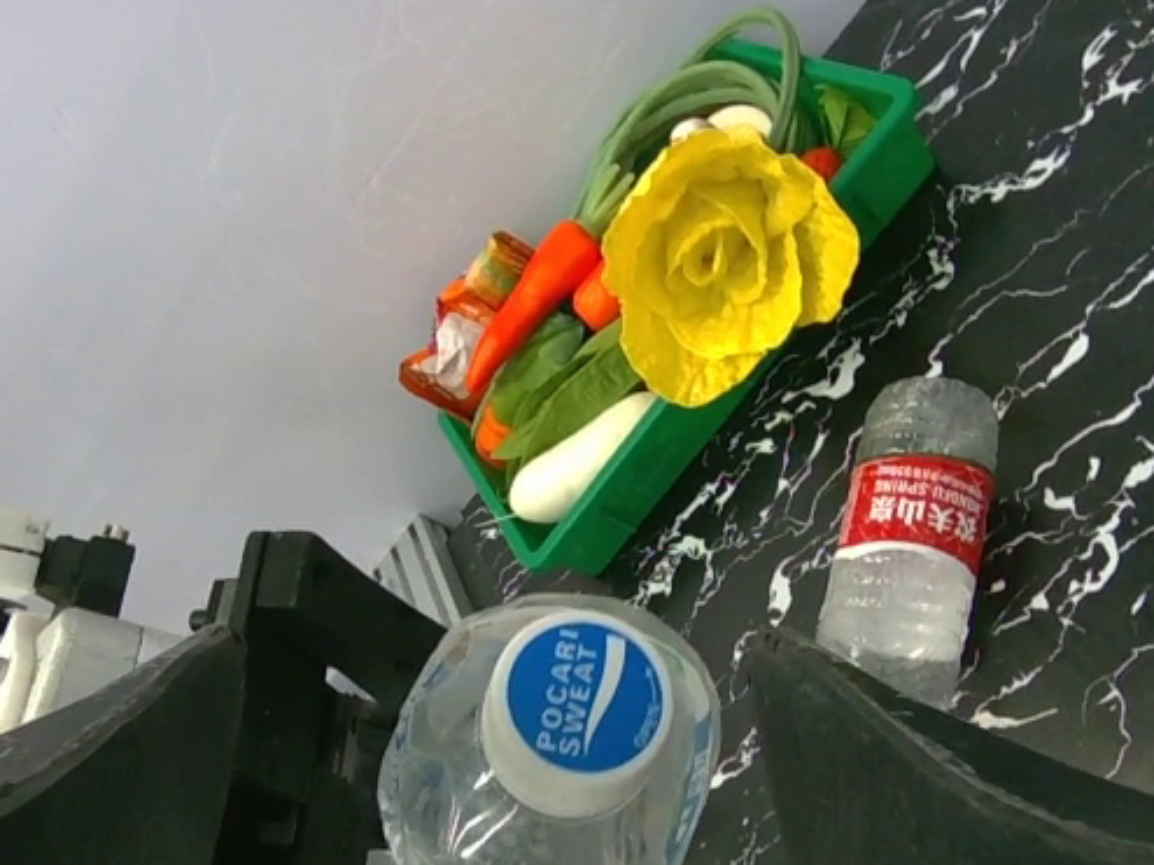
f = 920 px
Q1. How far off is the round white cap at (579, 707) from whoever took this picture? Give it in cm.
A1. roughly 14.4 cm

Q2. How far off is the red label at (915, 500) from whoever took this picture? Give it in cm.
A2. roughly 41.8 cm

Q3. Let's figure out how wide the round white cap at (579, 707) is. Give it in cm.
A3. roughly 2.8 cm

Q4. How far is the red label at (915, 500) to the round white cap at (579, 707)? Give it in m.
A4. roughly 0.328 m

